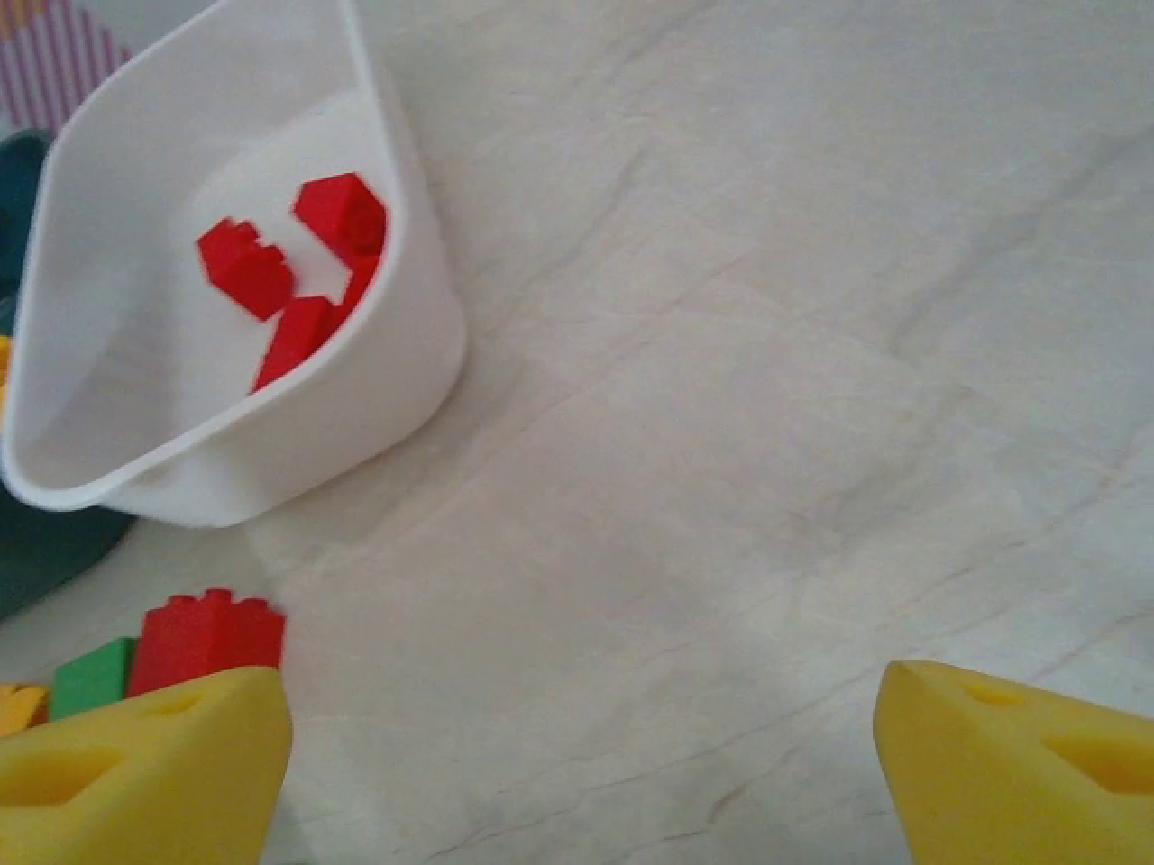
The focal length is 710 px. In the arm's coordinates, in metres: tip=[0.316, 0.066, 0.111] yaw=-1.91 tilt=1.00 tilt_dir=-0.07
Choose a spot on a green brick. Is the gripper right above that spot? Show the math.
Green brick: pixel (94, 680)
Where the gripper would land: (736, 750)
Gap right in the picture ~ -0.199 m
Gap up in the picture ~ 0.025 m
Picture right, in the arm's axes = (cos(yaw), sin(yaw)) = (cos(-1.91), sin(-1.91)) = (-0.333, -0.943)
Picture up, in the arm's axes = (-sin(yaw), cos(yaw)) = (0.943, -0.333)
Move = gap right * picture right + gap up * picture up = -0.199 * (-0.333, -0.943) + 0.025 * (0.943, -0.333) = (0.090, 0.179) m
New position = tip + move = (0.316, 0.066) + (0.090, 0.179) = (0.406, 0.245) m
Length of the move = sqrt(0.090**2 + 0.179**2) = 0.200 m
Lined up (within 0.02 m)? 0.200 >= 0.02, so no
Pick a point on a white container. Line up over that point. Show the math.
White container: pixel (134, 415)
Where the gripper would land: (736, 750)
Gap right in the picture ~ -0.226 m
Gap up in the picture ~ 0.131 m
Picture right, in the arm's axes = (cos(yaw), sin(yaw)) = (cos(-1.91), sin(-1.91)) = (-0.333, -0.943)
Picture up, in the arm's axes = (-sin(yaw), cos(yaw)) = (0.943, -0.333)
Move = gap right * picture right + gap up * picture up = -0.226 * (-0.333, -0.943) + 0.131 * (0.943, -0.333) = (0.199, 0.169) m
New position = tip + move = (0.316, 0.066) + (0.199, 0.169) = (0.515, 0.235) m
Length of the move = sqrt(0.199**2 + 0.169**2) = 0.261 m
Lined up before moving (within 0.02 m)? 0.261 >= 0.02, so no
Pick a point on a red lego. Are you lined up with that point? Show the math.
Red lego: pixel (206, 635)
Where the gripper would land: (736, 750)
Gap right in the picture ~ -0.153 m
Gap up in the picture ~ 0.036 m
Picture right, in the arm's axes = (cos(yaw), sin(yaw)) = (cos(-1.91), sin(-1.91)) = (-0.333, -0.943)
Picture up, in the arm's axes = (-sin(yaw), cos(yaw)) = (0.943, -0.333)
Move = gap right * picture right + gap up * picture up = -0.153 * (-0.333, -0.943) + 0.036 * (0.943, -0.333) = (0.085, 0.132) m
New position = tip + move = (0.316, 0.066) + (0.085, 0.132) = (0.401, 0.198) m
Length of the move = sqrt(0.085**2 + 0.132**2) = 0.157 m
Lined up (within 0.02 m)? 0.157 >= 0.02, so no
